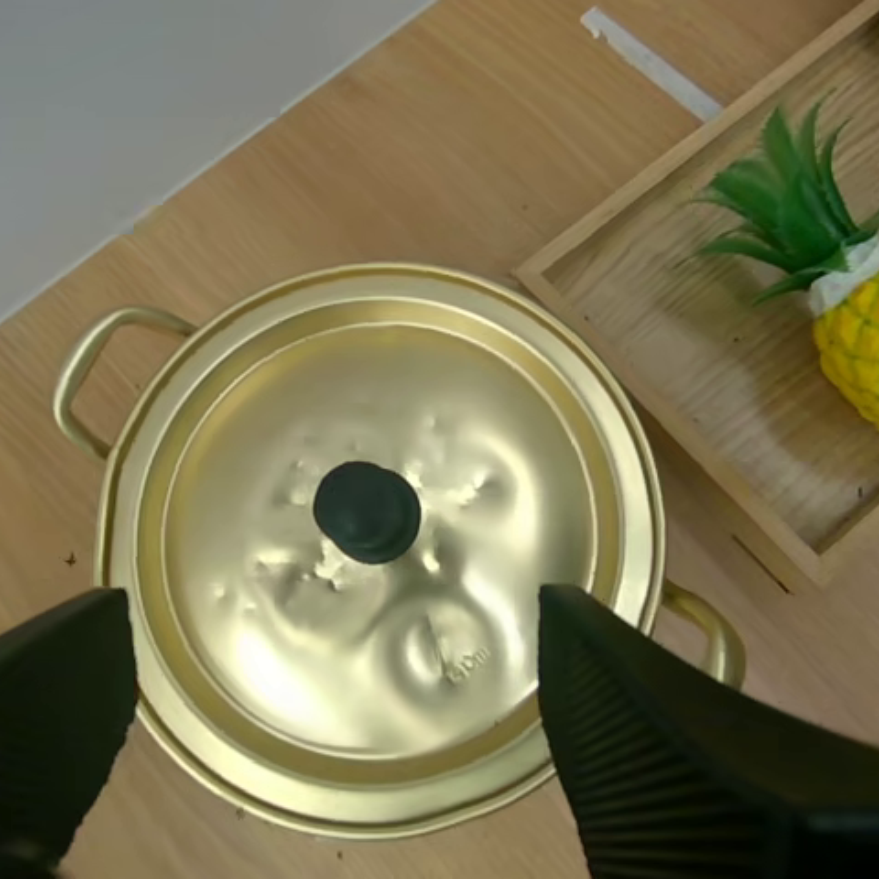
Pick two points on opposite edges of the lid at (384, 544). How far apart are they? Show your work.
Physical size ≈ 16.8 cm
Edges: (304, 277), (466, 815)
Size in pixels = √((466 − 304)² + (815 − 277)²) = 562 px
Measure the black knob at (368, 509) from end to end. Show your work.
Physical size ≈ 2.5 cm
Edges: (335, 543), (402, 476)
Size in pixels = √((402 − 335)² + (543 − 476)²) = 95 px
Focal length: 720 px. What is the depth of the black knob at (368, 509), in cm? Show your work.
Distance = focal length × physical size ÷ size in pixels = 720 × 2.5 ÷ 95 = 18.9 cm
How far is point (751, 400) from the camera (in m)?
0.276
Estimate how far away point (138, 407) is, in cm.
22.6
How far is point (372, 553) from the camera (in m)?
0.193
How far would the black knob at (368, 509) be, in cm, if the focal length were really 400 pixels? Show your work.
Distance = focal length × physical size ÷ size in pixels = 400 × 2.5 ÷ 95 = 10.5 cm
